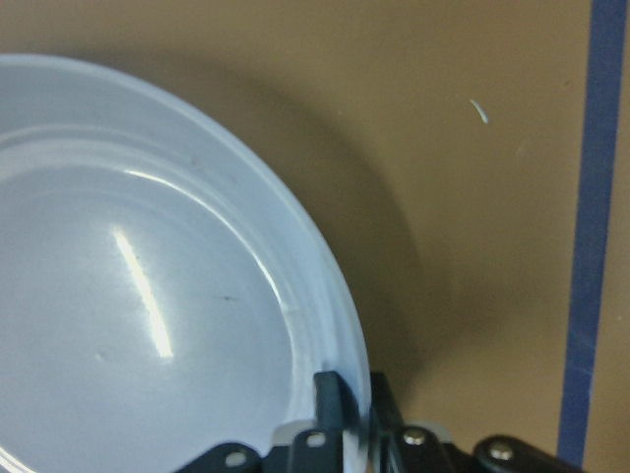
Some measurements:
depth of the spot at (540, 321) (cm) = 15.4
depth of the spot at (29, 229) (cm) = 15.0
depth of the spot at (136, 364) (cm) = 16.1
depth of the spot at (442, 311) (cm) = 15.5
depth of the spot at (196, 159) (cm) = 13.7
